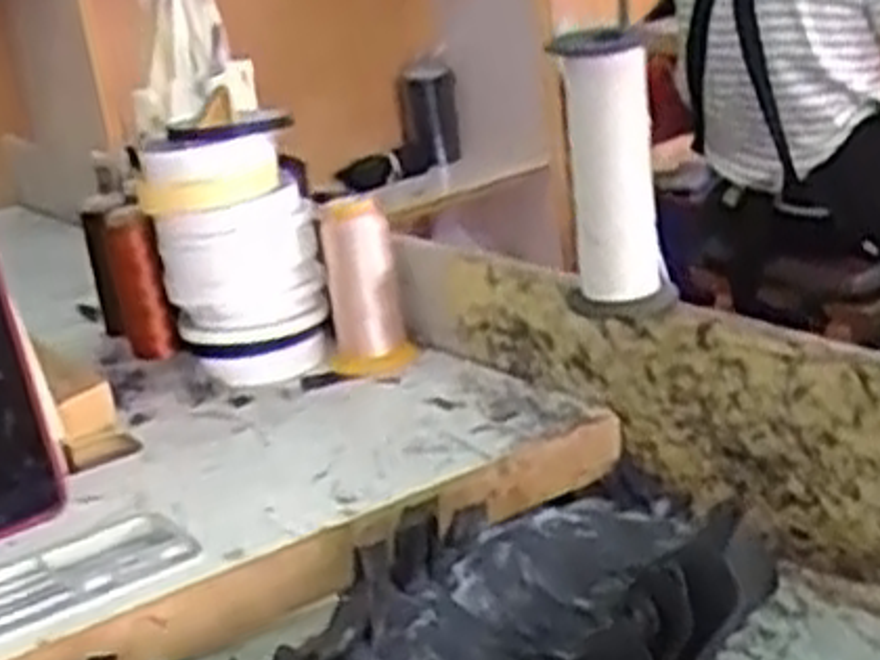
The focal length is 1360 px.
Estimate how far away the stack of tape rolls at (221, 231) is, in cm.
92.4
